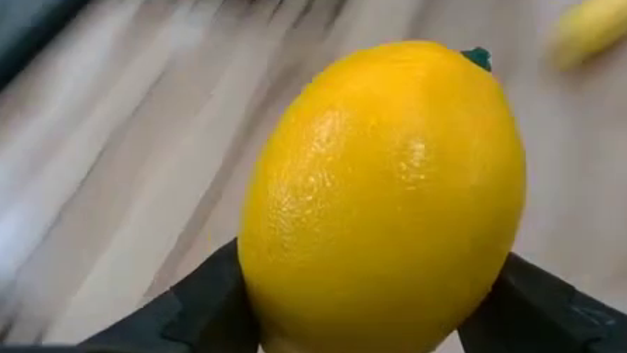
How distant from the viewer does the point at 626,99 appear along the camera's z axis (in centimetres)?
33.1

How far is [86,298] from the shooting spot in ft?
0.95

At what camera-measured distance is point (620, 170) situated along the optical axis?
301 mm

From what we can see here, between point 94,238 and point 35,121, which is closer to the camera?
point 94,238

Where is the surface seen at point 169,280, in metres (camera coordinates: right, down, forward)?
(-0.092, 0.066, 0.291)

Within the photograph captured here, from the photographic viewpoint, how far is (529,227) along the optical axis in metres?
0.29

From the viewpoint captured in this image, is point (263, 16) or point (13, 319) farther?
point (263, 16)

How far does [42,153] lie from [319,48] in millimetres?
240

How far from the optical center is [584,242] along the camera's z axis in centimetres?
27.7

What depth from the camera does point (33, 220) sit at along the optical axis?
326 mm

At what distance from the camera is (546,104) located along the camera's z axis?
0.34 metres

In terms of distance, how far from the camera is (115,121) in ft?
1.21

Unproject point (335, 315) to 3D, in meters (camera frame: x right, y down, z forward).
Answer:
(0.004, 0.023, 0.074)

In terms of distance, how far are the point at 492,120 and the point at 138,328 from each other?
0.06 m

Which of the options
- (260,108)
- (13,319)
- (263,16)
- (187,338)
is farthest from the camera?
(263,16)

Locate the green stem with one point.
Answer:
(477, 59)

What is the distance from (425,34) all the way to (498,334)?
34.9cm

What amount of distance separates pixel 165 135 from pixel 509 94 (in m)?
0.27
